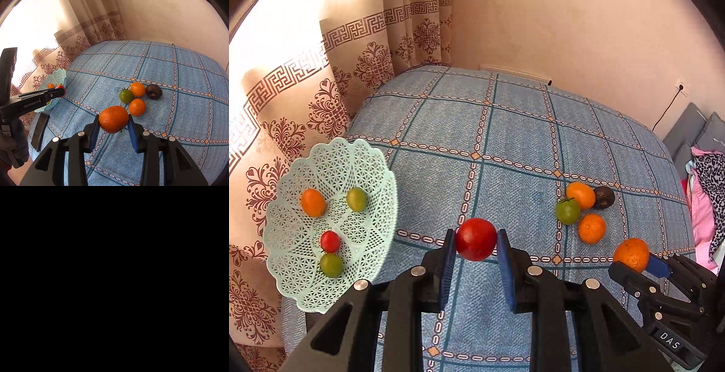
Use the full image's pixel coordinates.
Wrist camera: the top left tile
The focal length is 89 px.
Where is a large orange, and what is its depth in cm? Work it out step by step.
Location: (113, 119)
Opposite edges: (99, 125), (128, 113)
Span in the image = √((128 − 99)² + (125 − 113)²) = 31 px
Real span ≈ 3.6 cm
Depth = focal length × real span / span in the image = 89 × 3.6 / 31 = 10.3 cm
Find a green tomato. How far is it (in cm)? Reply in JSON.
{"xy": [126, 96], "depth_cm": 20.3}
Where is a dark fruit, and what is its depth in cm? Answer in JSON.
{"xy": [153, 91], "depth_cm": 18.5}
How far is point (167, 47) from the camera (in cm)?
31.1
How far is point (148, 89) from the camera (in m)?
0.191
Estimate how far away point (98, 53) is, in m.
0.403
